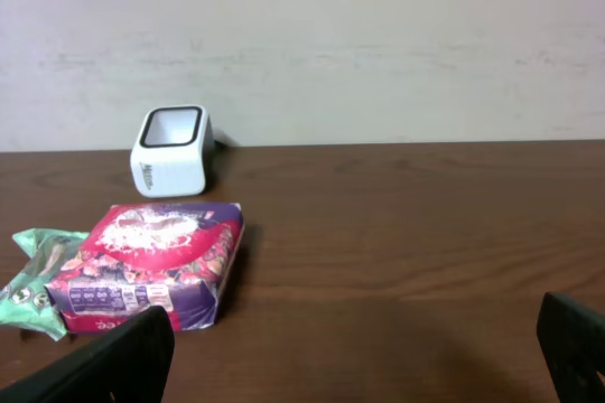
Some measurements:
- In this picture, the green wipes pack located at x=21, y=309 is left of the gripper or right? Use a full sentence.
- From the hand's current position, the green wipes pack located at x=21, y=309 is to the left.
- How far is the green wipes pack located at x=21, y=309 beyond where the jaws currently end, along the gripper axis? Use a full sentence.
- Counting only the direction the gripper points, the green wipes pack located at x=21, y=309 is ahead of the jaw tips by 5.5 in.
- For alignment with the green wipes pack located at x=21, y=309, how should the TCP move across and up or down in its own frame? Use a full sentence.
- The alignment correction needed for the green wipes pack located at x=21, y=309 in the end effector's frame is 9.6 in to the left and 4.6 in down.
